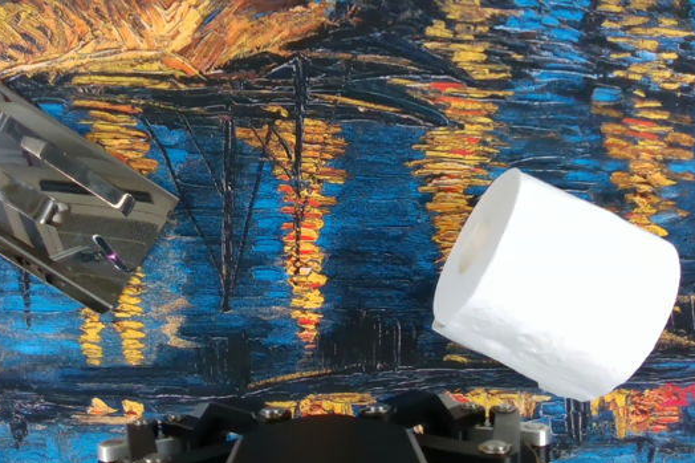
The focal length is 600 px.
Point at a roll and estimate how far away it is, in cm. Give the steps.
Location: (560, 279)
Edges: (456, 240), (656, 340)
Span in the image = √((656 − 456)² + (340 − 240)²) = 224 px
Actual span ≈ 14.1 cm
Depth = focal length × actual span ÷ span in the image = 600 × 14.1 ÷ 224 = 37.8 cm
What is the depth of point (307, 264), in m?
0.45
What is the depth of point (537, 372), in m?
0.38
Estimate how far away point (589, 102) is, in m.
0.45
